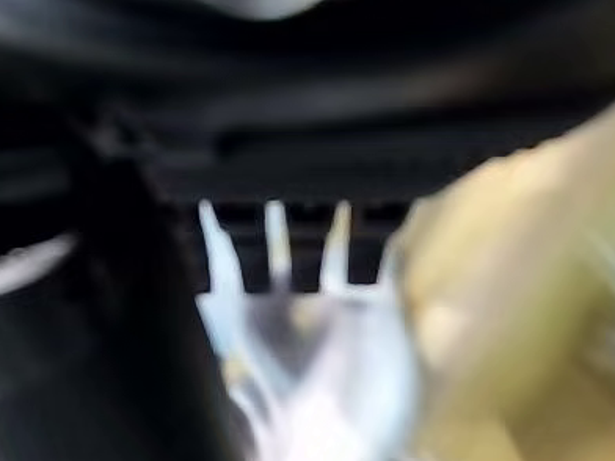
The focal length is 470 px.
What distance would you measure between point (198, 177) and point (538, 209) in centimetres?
10.8

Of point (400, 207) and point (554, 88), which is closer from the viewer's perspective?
point (554, 88)

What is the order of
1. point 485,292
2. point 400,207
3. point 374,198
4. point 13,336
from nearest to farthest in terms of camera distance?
point 13,336 < point 374,198 < point 400,207 < point 485,292

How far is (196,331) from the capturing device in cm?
5.6

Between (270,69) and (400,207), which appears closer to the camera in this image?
(270,69)

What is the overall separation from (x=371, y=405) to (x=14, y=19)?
0.147m

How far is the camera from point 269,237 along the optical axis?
0.490ft

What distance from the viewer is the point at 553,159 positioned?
13.5 centimetres

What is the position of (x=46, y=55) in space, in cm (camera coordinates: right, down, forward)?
(-2.3, -1.5, 4.4)

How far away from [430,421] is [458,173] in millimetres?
117

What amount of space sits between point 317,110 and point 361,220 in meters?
0.073

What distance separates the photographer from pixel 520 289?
0.150m

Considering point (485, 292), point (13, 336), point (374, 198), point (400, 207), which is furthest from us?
point (485, 292)

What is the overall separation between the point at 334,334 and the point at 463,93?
143 millimetres

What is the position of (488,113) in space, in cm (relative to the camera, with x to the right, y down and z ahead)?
(2.0, -1.3, 5.5)

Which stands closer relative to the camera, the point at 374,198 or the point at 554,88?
the point at 554,88

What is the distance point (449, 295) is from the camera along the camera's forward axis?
161 mm

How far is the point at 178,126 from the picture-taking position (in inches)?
2.07

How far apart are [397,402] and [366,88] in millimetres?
127

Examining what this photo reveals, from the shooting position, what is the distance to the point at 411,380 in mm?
154

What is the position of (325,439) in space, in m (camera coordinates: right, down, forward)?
(0.007, 0.078, 0.168)

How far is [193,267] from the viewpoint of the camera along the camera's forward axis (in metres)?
0.128

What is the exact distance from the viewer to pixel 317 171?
0.066 m
